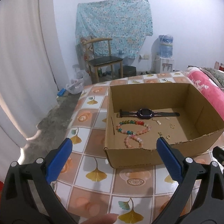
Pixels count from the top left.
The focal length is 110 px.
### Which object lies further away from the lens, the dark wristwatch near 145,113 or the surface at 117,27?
surface at 117,27

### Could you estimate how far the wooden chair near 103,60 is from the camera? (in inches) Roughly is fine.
49

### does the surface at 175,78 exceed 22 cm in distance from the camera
Yes

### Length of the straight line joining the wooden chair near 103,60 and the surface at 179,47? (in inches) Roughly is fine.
56

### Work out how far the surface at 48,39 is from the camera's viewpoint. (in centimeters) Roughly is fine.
104

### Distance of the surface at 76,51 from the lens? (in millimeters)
1595

